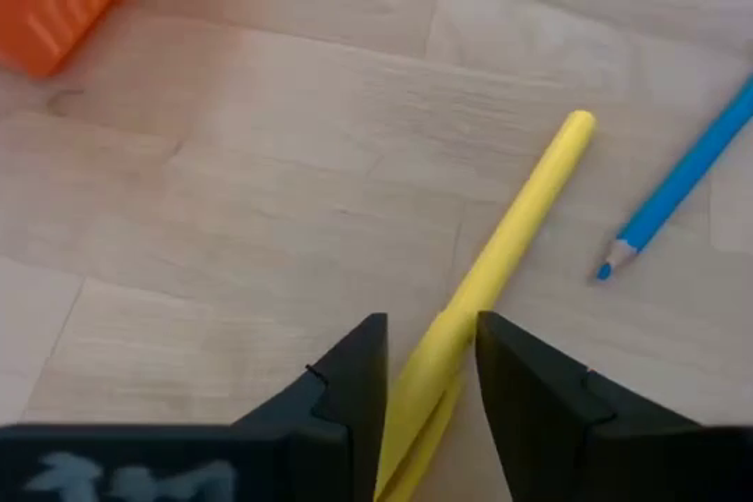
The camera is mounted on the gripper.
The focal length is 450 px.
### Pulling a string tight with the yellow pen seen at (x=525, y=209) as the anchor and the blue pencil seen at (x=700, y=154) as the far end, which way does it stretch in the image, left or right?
right

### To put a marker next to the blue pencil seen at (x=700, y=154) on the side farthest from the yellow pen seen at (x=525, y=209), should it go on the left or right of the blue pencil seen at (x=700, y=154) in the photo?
right

